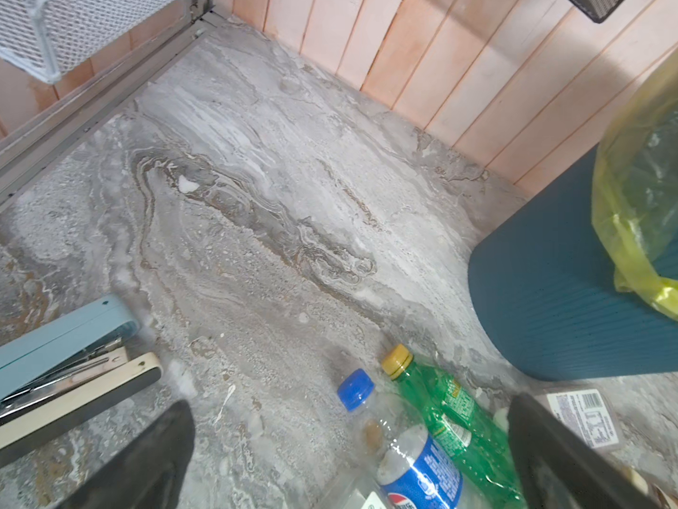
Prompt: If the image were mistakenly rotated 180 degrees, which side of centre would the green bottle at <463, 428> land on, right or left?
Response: left

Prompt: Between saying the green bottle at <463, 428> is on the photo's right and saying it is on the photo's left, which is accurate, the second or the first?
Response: the first

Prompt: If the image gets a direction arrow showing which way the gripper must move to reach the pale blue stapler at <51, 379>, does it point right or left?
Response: left

